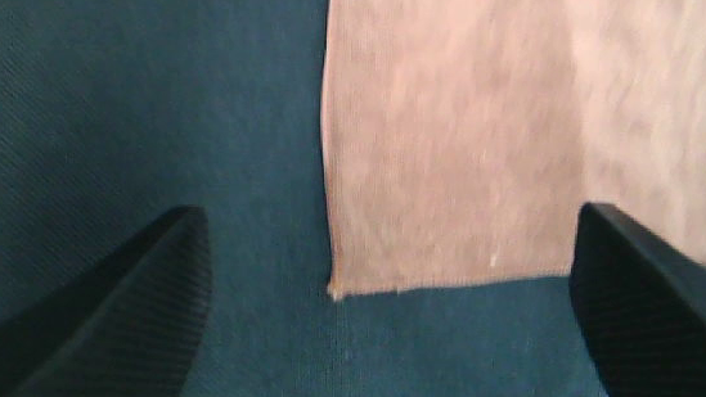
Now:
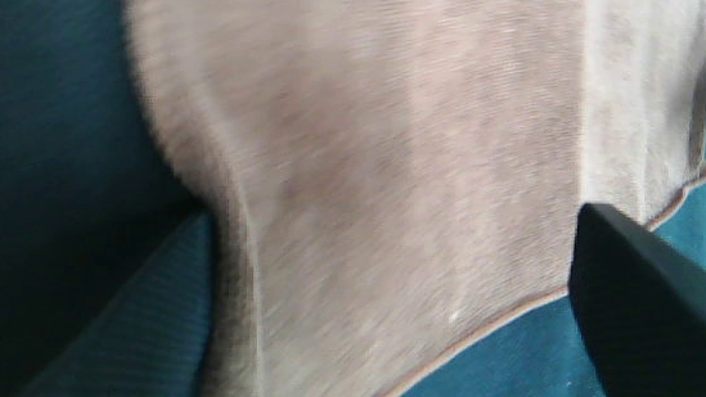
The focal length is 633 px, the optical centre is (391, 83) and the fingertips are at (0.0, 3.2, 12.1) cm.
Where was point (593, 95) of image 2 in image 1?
[598, 153]
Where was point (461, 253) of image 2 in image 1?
[496, 225]
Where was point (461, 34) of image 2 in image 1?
[487, 105]
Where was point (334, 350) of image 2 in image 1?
[412, 240]
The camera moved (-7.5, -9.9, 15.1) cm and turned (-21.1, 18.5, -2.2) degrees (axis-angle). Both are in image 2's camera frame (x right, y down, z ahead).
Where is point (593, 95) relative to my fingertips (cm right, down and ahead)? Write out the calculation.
Match in image 1: (598, 153)
Lens distortion: small
Without the rotation = (598, 153) rotated by (21.1, -18.5, 2.2) degrees = (389, -80)
Parallax in x = 389 - 593 = -204 px
Pixels from centre = 389 - 391 = -2 px
Depth = (focal length · move right - pixels from centre · move ahead) / parallax = (633 · (-7.5) - (-2) · 15.1) / (-204) = (-4747.5 - (-30.2)) / (-204) = -4717.3 / (-204) = 23.1 cm
Right of the camera = (x - centre x) · depth / focal length = (593 - 391) · 23.1 / 633 = 7.4 cm
Down from the camera = (y - centre y) · depth / focal length = (95 - 83) · 23.1 / 633 = 0.4 cm
From the fingertips = (right, down, depth) - fingertips = (7.4, 0.4, 23.1) - (0.0, 3.2, 12.1) = (7.4, -2.8, 11.0) cm
Would closing now pinch that exact spot? no
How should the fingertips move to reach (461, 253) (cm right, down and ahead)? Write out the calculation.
Match in image 1: (496, 225)
Lens distortion: small
Without the rotation = (496, 225) rotated by (21.1, -18.5, 2.2) degrees = (287, -13)
Parallax in y = -13 - 253 = -266 px
Pixels from centre = -13 - 83 = -96 px
Depth = (focal length · move down - pixels from centre · move ahead) / parallax = (633 · (-9.9) - (-96) · 15.1) / (-266) = (-6266.7 - (-1449.6)) / (-266) = -4817.1 / (-266) = 18.1 cm
Right of the camera = (x - centre x) · depth / focal length = (461 - 391) · 18.1 / 633 = 2.0 cm
Down from the camera = (y - centre y) · depth / focal length = (253 - 83) · 18.1 / 633 = 4.9 cm
From the fingertips = (right, down, depth) - fingertips = (2.0, 4.9, 18.1) - (0.0, 3.2, 12.1) = (2.0, 1.7, 6.0) cm
Would closing now pinch that exact spot? no
